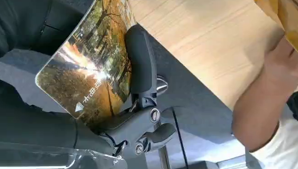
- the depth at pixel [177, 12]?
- Around 9.8 in.
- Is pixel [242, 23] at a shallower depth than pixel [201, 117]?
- Yes.
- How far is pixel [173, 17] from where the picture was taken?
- Around 10.0 in.
